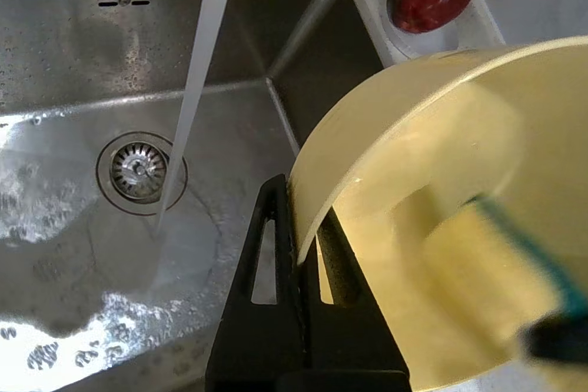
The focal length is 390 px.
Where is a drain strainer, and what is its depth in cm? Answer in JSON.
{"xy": [133, 159], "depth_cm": 50.9}
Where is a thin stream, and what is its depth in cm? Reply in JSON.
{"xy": [199, 65], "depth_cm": 22.3}
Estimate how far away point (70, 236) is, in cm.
45.6
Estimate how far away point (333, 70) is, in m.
0.482
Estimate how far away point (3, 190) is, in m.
0.445
